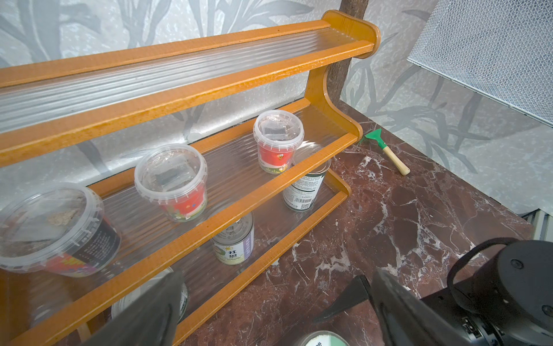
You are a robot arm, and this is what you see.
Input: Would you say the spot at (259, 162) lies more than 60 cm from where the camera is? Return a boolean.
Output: false
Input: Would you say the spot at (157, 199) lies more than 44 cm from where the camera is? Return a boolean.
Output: false
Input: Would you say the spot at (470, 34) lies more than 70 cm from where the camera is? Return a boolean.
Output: false
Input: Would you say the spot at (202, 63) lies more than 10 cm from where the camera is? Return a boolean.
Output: true
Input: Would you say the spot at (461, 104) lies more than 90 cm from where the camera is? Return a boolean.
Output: false
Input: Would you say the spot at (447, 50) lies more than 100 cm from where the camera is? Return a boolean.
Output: false
